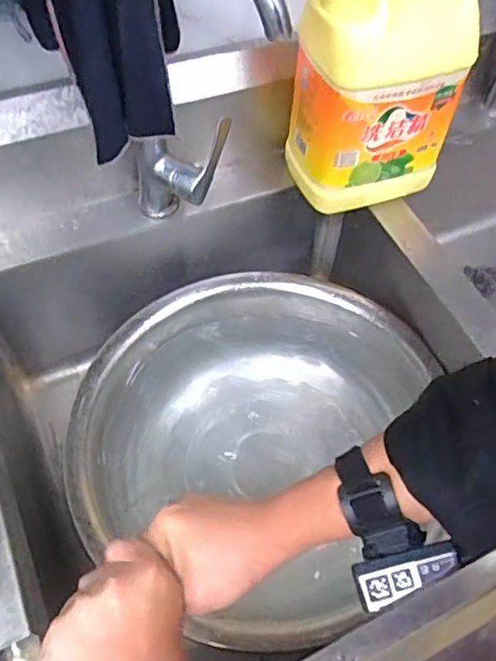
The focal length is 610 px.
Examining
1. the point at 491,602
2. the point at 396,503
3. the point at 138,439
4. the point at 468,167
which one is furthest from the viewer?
the point at 468,167

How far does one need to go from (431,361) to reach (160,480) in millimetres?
391

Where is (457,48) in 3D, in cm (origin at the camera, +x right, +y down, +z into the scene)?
(23.2, -31.2, 65.5)

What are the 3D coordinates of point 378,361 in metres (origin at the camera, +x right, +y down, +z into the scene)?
(0.190, 0.044, 0.871)

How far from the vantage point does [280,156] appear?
2.866 feet

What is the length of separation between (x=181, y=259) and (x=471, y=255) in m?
0.558

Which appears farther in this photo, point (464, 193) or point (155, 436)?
point (464, 193)

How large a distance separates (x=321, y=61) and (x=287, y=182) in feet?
0.731

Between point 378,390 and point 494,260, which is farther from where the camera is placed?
point 494,260

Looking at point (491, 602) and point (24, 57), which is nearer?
point (491, 602)

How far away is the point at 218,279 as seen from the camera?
2.878 feet

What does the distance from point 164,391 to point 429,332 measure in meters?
0.366

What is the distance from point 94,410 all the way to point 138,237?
230mm

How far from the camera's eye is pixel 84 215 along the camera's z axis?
2.636 feet

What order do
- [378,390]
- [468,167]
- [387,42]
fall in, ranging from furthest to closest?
[468,167] > [378,390] > [387,42]

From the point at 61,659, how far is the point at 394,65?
0.601 meters

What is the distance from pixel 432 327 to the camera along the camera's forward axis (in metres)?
0.799

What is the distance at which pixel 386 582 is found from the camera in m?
0.391

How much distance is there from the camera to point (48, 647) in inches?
14.74

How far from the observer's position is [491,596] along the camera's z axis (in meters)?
0.538

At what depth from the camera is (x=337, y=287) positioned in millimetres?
878

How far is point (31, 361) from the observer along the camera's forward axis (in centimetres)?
93.7

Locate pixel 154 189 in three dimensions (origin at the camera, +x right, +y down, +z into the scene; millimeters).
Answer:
(-116, -179, 785)
